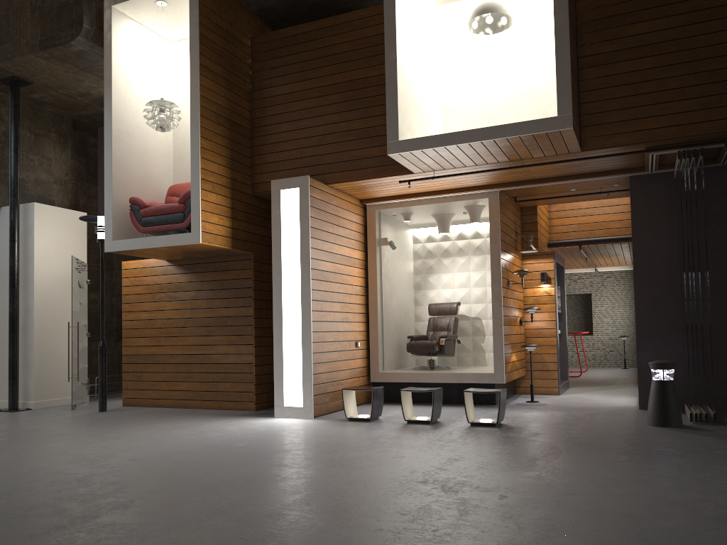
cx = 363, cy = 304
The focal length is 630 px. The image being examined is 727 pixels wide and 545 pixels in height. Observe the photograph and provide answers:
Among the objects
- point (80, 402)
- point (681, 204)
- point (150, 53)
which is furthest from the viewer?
point (80, 402)

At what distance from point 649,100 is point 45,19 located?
7948 millimetres

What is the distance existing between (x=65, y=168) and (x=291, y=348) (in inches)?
246

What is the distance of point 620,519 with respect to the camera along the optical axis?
136 inches

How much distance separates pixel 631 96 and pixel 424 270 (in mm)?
4760

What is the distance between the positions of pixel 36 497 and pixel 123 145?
5770 millimetres

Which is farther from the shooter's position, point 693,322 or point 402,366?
point 402,366

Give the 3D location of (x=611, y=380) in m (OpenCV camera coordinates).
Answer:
(4.98, 1.54, 12.61)

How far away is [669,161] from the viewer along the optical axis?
25.1 ft

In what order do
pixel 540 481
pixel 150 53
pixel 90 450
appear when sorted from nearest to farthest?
1. pixel 540 481
2. pixel 90 450
3. pixel 150 53

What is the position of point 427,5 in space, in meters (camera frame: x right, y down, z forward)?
(0.84, -3.92, 8.26)

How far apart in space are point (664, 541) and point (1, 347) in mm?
9995

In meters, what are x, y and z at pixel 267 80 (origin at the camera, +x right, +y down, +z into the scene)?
(-1.36, -3.16, 8.90)

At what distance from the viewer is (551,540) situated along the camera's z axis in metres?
3.14

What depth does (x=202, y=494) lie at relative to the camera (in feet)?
13.8

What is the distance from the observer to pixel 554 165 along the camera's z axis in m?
7.73

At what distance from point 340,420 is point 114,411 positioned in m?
3.67

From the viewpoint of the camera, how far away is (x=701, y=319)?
22.3ft

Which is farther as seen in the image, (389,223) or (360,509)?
(389,223)

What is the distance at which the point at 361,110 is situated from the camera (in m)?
8.28

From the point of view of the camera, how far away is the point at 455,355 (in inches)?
420

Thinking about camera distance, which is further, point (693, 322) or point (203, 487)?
point (693, 322)

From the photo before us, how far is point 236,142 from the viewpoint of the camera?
8.65 m
